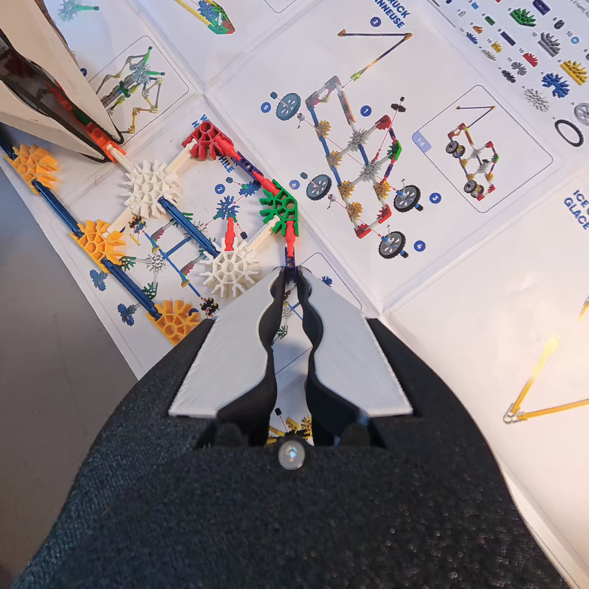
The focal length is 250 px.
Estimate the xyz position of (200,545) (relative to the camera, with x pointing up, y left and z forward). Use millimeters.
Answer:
(-41, 15, 40)

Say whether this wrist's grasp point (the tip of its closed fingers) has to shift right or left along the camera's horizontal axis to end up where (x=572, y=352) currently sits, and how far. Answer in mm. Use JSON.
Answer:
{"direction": "right", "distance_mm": 155}

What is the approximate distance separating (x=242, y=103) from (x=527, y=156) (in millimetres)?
180

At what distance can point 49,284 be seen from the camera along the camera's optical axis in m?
0.166

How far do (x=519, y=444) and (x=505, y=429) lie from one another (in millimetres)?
10

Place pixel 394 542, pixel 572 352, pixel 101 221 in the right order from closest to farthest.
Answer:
pixel 394 542, pixel 572 352, pixel 101 221

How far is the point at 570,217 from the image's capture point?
0.143m

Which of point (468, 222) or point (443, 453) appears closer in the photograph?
point (443, 453)

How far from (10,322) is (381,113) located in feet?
0.918

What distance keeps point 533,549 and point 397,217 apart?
0.475 feet

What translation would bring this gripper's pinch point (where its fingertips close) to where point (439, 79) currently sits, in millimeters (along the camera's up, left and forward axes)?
(121, -91, 2)

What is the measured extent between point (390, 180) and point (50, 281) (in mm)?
233

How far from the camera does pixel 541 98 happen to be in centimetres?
14.9

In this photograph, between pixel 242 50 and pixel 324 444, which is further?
pixel 242 50

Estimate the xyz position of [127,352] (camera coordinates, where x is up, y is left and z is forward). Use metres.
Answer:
(-0.037, 0.108, 0.159)

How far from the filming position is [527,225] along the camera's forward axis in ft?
0.475

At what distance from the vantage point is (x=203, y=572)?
3.8cm

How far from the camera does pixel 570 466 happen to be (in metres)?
0.133

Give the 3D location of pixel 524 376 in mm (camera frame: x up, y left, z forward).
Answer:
(-46, -129, 139)

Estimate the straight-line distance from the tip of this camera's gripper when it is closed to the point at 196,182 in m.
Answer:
0.090

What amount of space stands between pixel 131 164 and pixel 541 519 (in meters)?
0.317

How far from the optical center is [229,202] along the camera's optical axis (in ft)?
0.531

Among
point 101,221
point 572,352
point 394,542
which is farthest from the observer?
point 101,221

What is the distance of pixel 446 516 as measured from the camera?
43 millimetres

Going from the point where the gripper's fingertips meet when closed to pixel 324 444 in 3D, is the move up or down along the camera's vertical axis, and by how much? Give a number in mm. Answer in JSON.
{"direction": "down", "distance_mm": 102}

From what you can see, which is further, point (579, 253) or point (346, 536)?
point (579, 253)

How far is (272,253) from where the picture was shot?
0.157 metres
